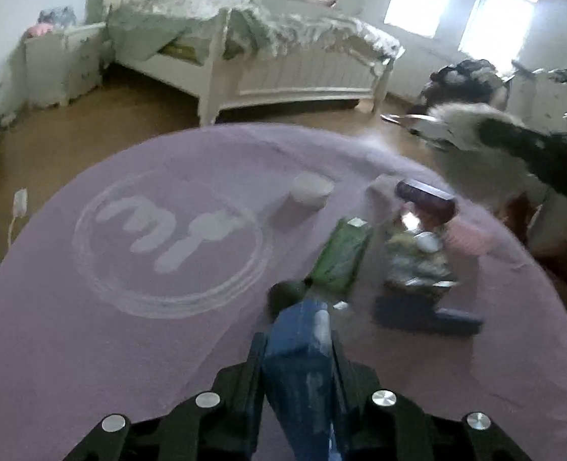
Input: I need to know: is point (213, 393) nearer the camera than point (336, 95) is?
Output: yep
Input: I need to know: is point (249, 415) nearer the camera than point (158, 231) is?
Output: yep
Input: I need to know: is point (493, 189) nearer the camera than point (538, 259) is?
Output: yep
